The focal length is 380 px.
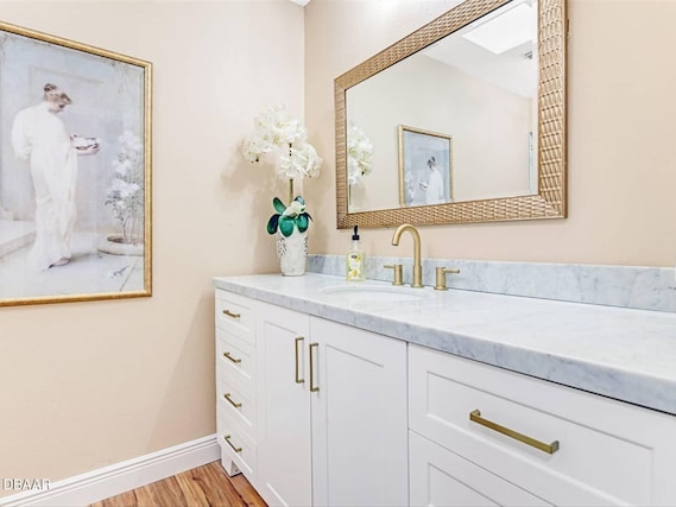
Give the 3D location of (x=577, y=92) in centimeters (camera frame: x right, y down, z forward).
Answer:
(63, -42, 99)

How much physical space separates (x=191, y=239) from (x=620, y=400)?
1.70 m

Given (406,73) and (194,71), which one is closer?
(406,73)

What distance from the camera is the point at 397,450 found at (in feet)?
2.72

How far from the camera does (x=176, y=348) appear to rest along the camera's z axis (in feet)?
5.80

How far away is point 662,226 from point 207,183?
5.60 ft

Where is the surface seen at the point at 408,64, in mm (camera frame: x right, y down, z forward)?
(276, -746, 1491)

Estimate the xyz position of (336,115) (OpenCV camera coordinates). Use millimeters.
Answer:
(-7, -685, 1876)

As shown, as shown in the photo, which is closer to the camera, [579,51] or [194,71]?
[579,51]

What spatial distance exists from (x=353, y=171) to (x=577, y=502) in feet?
4.87

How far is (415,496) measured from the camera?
79cm

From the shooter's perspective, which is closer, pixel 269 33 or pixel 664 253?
pixel 664 253

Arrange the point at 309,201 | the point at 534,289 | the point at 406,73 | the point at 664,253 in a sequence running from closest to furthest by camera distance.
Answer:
the point at 664,253, the point at 534,289, the point at 406,73, the point at 309,201

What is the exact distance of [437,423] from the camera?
74 cm

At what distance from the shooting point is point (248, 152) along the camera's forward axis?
6.07ft

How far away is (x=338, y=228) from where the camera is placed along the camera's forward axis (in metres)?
1.89

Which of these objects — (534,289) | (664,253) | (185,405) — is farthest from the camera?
(185,405)

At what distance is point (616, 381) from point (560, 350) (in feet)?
0.27

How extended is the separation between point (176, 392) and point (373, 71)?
1.71 meters

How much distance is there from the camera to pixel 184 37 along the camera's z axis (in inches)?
69.2

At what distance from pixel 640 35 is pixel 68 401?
7.22ft

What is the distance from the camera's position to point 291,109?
6.93ft

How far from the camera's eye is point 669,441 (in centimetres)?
46
